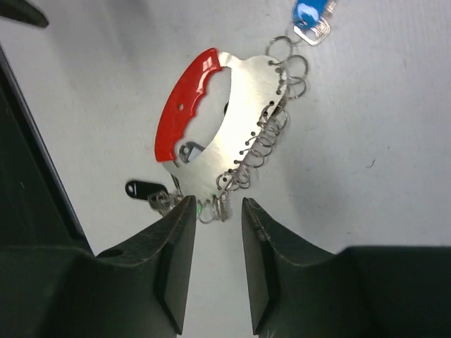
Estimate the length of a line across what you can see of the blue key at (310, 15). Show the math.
Real size ≈ 2.1 cm
Edges: (293, 15), (321, 15)
Size in the image = 321 - 293 = 28 px
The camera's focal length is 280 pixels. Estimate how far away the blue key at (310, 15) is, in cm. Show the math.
Depth = focal length · real size / size in the image = 280 · 2.1 / 28 = 21.0 cm
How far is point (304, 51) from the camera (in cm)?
22.4
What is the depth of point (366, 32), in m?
0.209
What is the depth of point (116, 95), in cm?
27.6
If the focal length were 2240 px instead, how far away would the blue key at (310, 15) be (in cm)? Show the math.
Depth = focal length · real size / size in the image = 2240 · 2.1 / 28 = 168.0 cm
